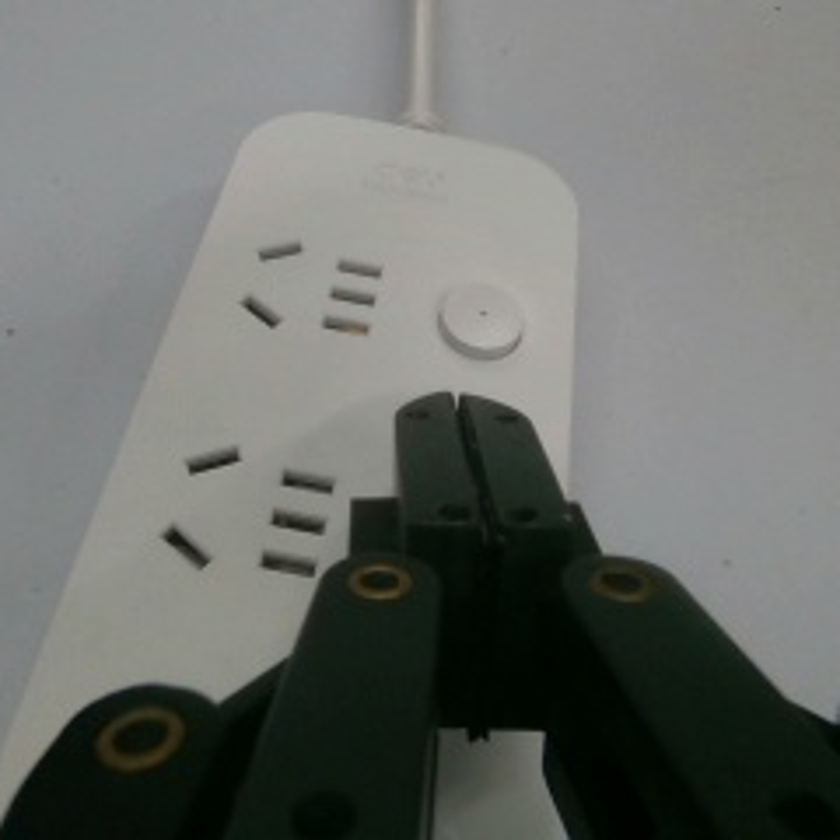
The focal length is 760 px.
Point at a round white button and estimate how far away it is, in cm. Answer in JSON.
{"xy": [477, 306], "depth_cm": 13.0}
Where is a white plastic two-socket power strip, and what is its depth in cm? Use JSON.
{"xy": [379, 288], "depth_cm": 13.2}
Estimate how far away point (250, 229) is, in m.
0.135
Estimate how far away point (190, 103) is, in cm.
19.6
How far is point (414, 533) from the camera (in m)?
0.079
